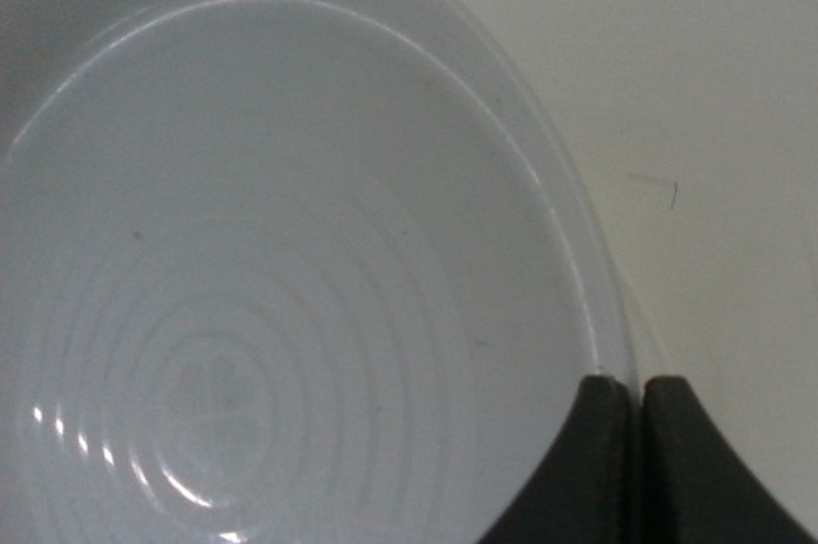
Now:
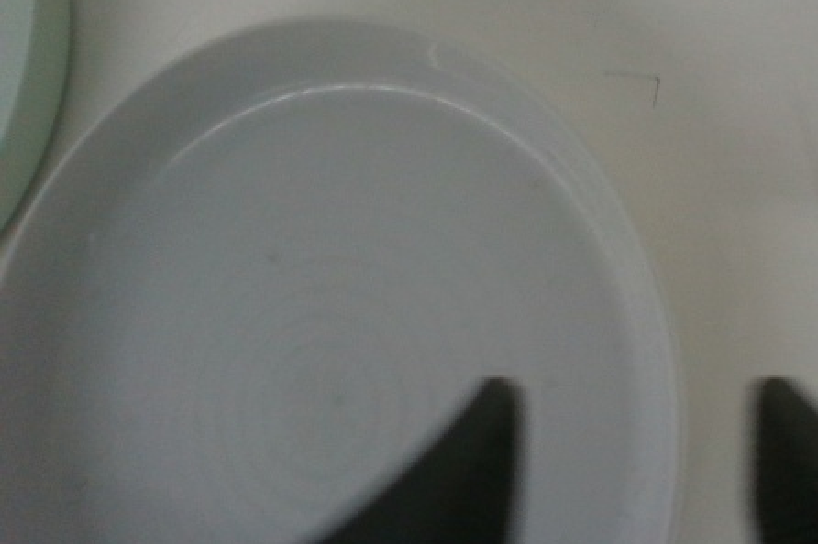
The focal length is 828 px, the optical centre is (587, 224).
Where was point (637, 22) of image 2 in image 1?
[654, 135]
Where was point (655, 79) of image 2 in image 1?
[668, 188]
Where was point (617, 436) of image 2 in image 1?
hidden
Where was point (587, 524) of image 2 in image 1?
out of view
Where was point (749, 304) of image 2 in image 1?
[744, 400]
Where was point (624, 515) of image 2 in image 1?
out of view
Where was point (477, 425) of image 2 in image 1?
on the gripper
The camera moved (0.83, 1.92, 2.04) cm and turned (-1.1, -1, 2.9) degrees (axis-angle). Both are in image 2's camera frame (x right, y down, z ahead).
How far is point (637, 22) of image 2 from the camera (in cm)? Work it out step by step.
Same point in image 1: (654, 135)
Lens distortion: small
Without the rotation = (654, 135) rotated by (1.1, 1, -2.9) degrees = (664, 115)
Parallax in y = 115 - 22 = 93 px
Pixels from centre = 115 - 224 = -109 px
Depth = (focal length × move down - pixels from centre × move ahead) / parallax = (828 × 1.92 - (-109) × 2.04) / 93 = (1589.76 - (-222.36)) / 93 = 1812.12 / 93 = 19.5 cm
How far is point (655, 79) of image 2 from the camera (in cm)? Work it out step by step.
Same point in image 1: (668, 188)
Lens distortion: small
Without the rotation = (668, 188) rotated by (1.1, 1, -2.9) degrees = (680, 168)
Parallax in y = 168 - 79 = 89 px
Pixels from centre = 168 - 224 = -56 px
Depth = (focal length × move down - pixels from centre × move ahead) / parallax = (828 × 1.92 - (-56) × 2.04) / 89 = (1589.76 - (-114.24)) / 89 = 1704 / 89 = 19.1 cm
